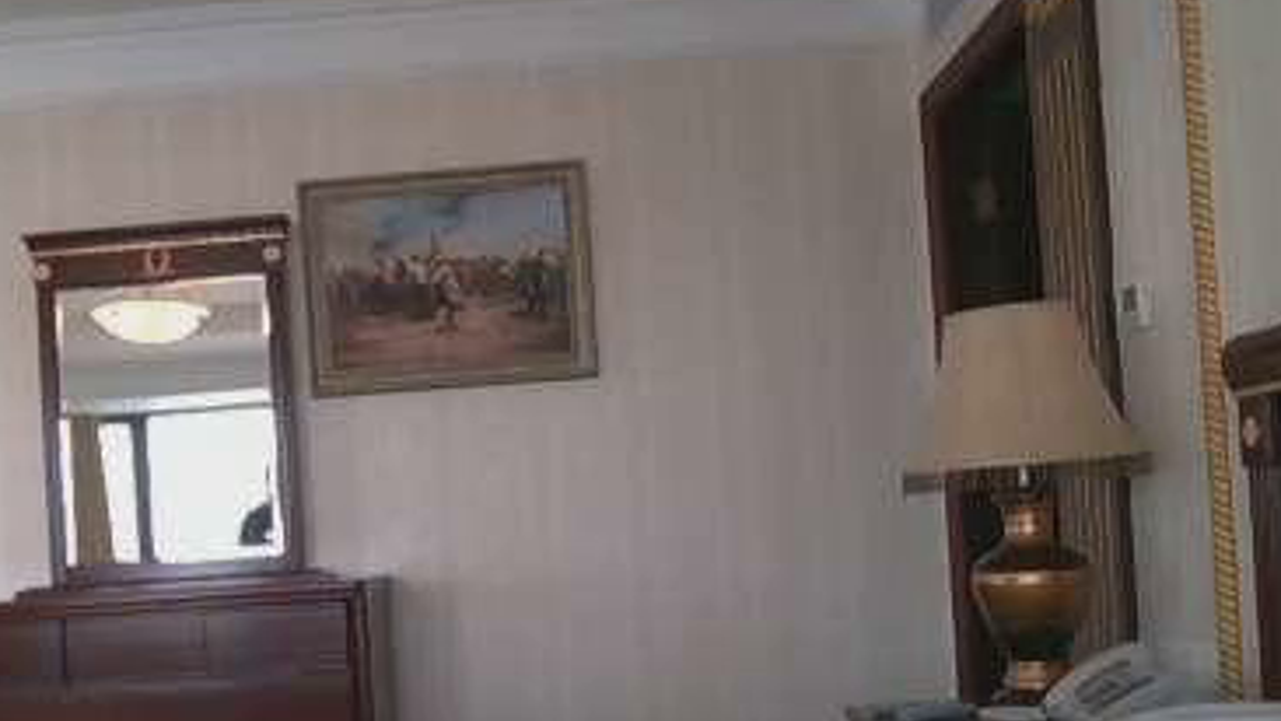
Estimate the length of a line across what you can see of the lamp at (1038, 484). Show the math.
Actual size ≈ 56.8 cm
Edges: (973, 309), (1085, 611)
Size in pixels = √((1085 − 973)² + (611 − 309)²) = 322 px
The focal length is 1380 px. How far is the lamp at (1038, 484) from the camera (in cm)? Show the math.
Distance = focal length × actual size ÷ size in pixels = 1380 × 56.8 ÷ 322 = 243.4 cm
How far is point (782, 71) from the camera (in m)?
3.75
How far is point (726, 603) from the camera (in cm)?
374.1
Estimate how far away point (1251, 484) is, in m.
1.95
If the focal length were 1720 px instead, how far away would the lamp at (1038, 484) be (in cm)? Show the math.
Distance = focal length × actual size ÷ size in pixels = 1720 × 56.8 ÷ 322 = 303.4 cm
